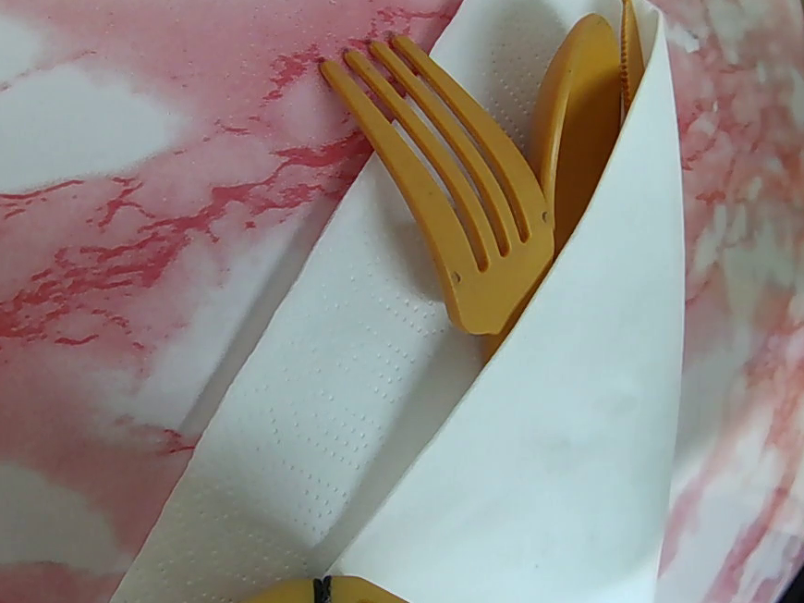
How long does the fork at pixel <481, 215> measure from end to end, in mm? ~46 millimeters
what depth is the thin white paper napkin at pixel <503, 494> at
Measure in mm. ~103 millimeters
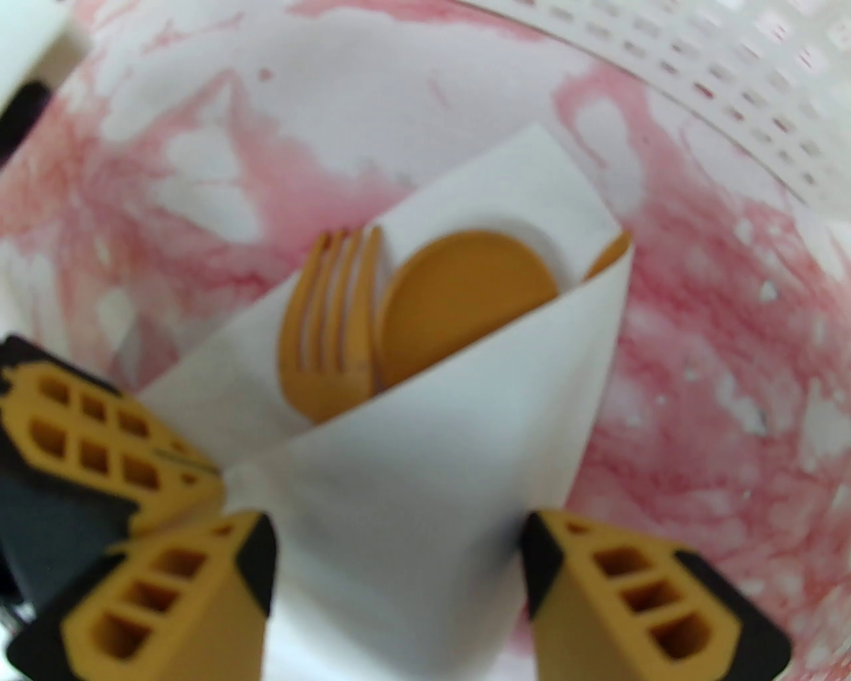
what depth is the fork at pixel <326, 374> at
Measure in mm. ~101 millimeters
